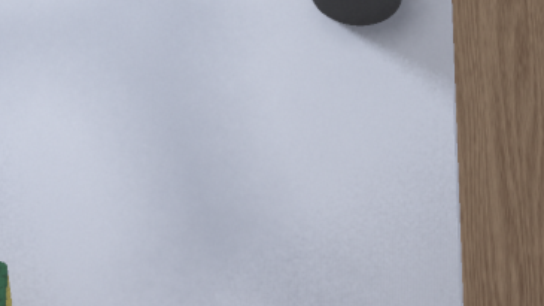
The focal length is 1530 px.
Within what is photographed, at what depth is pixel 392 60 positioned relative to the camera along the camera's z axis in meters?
0.967

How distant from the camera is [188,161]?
907 millimetres

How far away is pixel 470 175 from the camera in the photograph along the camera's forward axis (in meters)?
1.829

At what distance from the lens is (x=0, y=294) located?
79.7 cm
